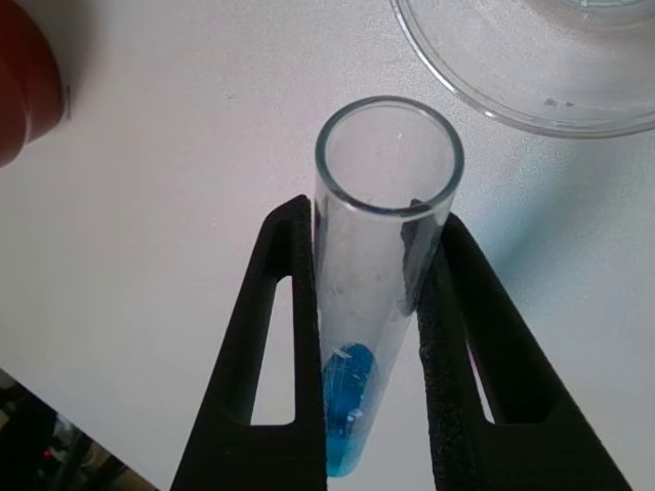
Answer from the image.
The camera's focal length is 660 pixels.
[request] Which is nearer to the camera, would you say: the point at (635, 358) or the point at (22, 204)?
[reply] point at (635, 358)
[request] Please give distance of the point at (22, 204) from the point at (526, 270). Measure in mm. Just the number.
[reply] 270
[request] Can you tell how far the point at (420, 390) is from the camera? Measure in mm. Just the number.
[reply] 282
[request] how far the point at (535, 100) from the point at (64, 85)
Measure in mm. Just the number.
[reply] 213
[request] how far between the point at (581, 106) and the point at (420, 390)
Measure in mm. Just the number.
[reply] 155
[request] Guess how far the point at (64, 85) is from the lens. Measure in mm. Just the number.
[reply] 291
[request] Which is at less depth: the point at (526, 270) or the point at (581, 106)?
[reply] point at (581, 106)
